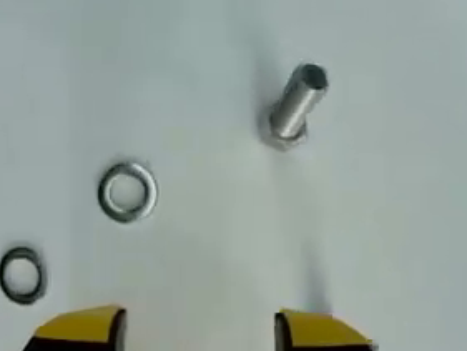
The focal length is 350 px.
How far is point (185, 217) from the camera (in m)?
0.201
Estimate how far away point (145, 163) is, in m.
0.210
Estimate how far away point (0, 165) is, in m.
0.208
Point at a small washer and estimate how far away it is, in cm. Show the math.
Position in the image: (127, 168)
Edges: (127, 162), (127, 222)
Size in the image = 222 - 162 = 60 px
Real size ≈ 3.5 cm
Distance = focal length × real size / size in the image = 350 × 3.5 / 60 = 20.4 cm
